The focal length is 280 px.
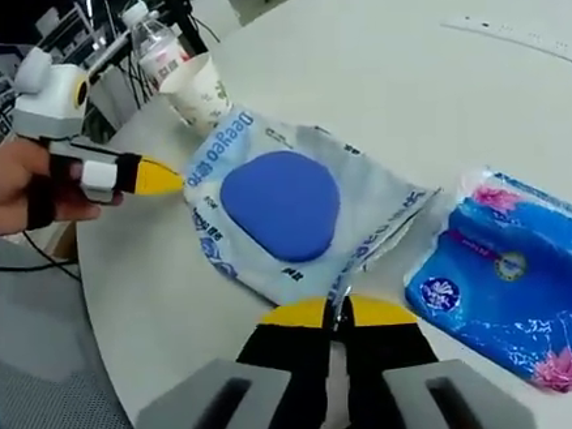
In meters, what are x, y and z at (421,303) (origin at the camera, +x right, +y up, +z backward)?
(0.072, -0.052, -0.135)

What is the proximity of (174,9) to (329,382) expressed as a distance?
2.516ft

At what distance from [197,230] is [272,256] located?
0.256 ft

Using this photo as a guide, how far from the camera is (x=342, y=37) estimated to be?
32.6 centimetres

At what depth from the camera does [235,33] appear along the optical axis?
52.6 centimetres

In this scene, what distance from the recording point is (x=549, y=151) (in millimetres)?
132

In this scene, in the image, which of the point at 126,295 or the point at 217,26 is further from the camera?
the point at 217,26

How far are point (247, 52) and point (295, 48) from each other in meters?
0.113

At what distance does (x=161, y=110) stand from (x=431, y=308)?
1.594 feet

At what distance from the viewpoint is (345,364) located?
13.7cm

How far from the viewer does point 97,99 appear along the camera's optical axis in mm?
1453

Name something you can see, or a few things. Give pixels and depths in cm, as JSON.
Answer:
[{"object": "blue tissue pack", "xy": [526, 287], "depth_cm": 10.4}, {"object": "bench", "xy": [526, 103], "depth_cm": 15.8}]

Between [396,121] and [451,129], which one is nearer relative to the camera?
[451,129]

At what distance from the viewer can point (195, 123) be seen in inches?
10.60

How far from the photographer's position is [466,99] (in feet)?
0.617

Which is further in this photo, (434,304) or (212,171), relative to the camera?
(212,171)

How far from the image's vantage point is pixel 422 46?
250mm

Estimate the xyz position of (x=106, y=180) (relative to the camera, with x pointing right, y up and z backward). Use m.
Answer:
(-0.149, 0.021, -0.191)
